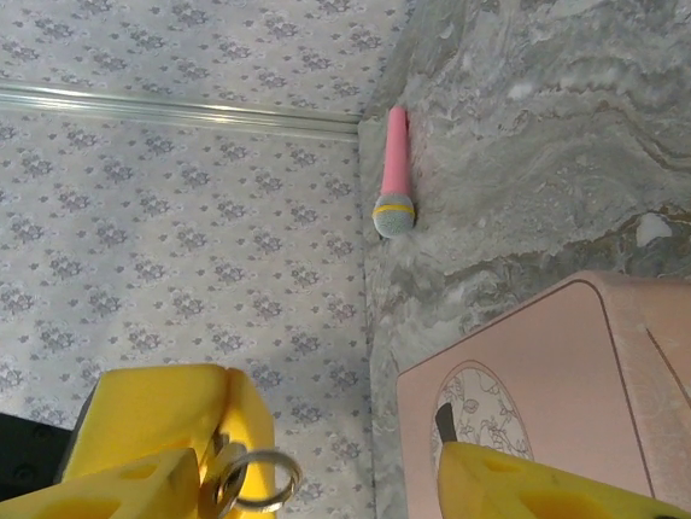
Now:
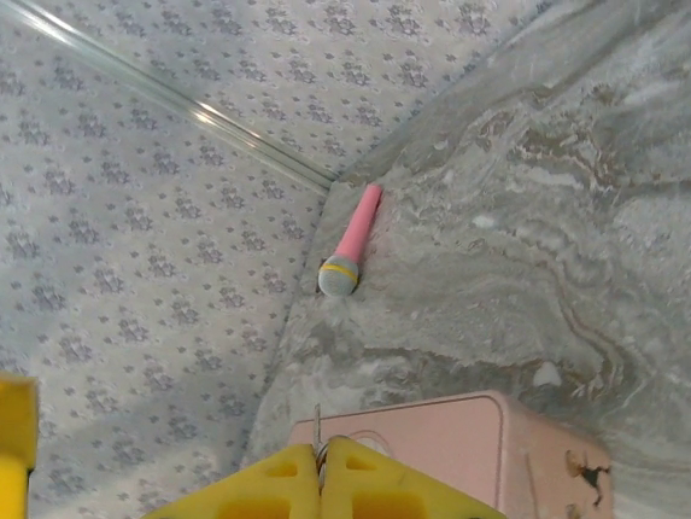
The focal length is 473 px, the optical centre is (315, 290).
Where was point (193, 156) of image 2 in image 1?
[217, 158]
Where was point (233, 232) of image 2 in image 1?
[282, 214]
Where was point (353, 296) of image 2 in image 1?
[417, 228]
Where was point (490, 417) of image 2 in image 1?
[588, 302]
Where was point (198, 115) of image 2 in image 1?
[205, 118]
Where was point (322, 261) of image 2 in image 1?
[373, 206]
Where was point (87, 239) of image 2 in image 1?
[155, 275]
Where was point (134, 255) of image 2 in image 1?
[201, 273]
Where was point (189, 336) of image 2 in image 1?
[280, 327]
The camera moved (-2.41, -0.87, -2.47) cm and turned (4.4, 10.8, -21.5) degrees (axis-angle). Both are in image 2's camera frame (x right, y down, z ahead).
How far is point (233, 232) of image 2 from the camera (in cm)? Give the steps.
Same point in image 1: (282, 214)
Lens distortion: small
Corrected for the turn = (282, 214) rotated by (-4.4, -10.8, 21.5) degrees = (217, 225)
Shift in x = 217 - 233 = -16 px
Pixels from centre = 217 - 315 = -98 px
Depth = (focal length * move right - pixels from centre * move ahead) / shift = (473 * (-2.41) - (-98) * (-2.47)) / (-16) = (-1139.93 - 242.06) / (-16) = -1381.99 / (-16) = 86.4 cm
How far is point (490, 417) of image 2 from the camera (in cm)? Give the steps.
Same point in image 1: (588, 302)
Lens distortion: small
Corrected for the turn = (588, 302) rotated by (-4.4, -10.8, 21.5) degrees = (456, 412)
Shift in x = 456 - 490 = -34 px
Pixels from centre = 456 - 315 = 141 px
Depth = (focal length * move right - pixels from centre * move ahead) / shift = (473 * (-2.41) - 141 * (-2.47)) / (-34) = (-1139.93 - (-348.27)) / (-34) = -791.66 / (-34) = 23.3 cm
